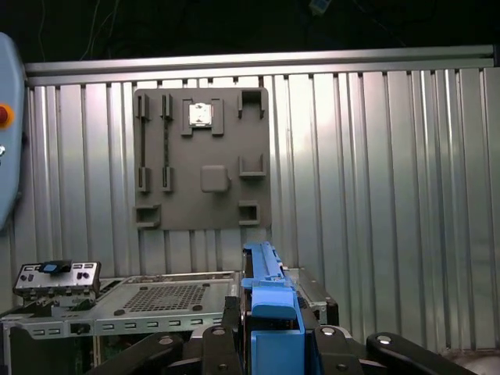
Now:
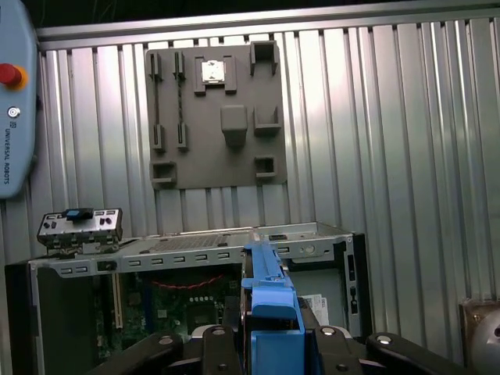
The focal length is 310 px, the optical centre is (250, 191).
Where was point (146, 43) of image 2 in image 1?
[135, 81]
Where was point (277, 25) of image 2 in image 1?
[267, 68]
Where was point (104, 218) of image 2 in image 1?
[81, 272]
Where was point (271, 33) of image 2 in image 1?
[261, 76]
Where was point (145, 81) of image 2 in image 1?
[133, 120]
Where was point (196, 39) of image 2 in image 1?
[185, 79]
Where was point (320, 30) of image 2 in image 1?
[310, 74]
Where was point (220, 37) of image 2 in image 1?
[209, 78]
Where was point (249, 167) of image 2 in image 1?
[233, 211]
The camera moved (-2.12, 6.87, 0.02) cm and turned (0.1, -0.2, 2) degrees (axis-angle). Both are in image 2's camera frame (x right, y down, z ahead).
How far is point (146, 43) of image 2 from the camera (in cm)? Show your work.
Same point in image 1: (135, 81)
Lens distortion: small
Without the rotation = (135, 81) rotated by (-0.1, 0.2, -2) degrees = (133, 86)
Disparity in y = 86 - 43 = 43 px
Pixels from centre = 86 - 191 = -105 px
Depth = (focal length * move down - pixels from centre * move ahead) / disparity = (310 * 6.87 - (-105) * 0.02) / 43 = (2129.7 - (-2.1)) / 43 = 2131.8 / 43 = 49.6 cm
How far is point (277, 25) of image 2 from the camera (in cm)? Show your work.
Same point in image 1: (267, 68)
Lens distortion: small
Without the rotation = (267, 68) rotated by (-0.1, 0.2, -2) degrees = (264, 68)
Disparity in y = 68 - 25 = 43 px
Pixels from centre = 68 - 191 = -123 px
Depth = (focal length * move down - pixels from centre * move ahead) / disparity = (310 * 6.87 - (-123) * 0.02) / 43 = (2129.7 - (-2.46)) / 43 = 2132.16 / 43 = 49.6 cm
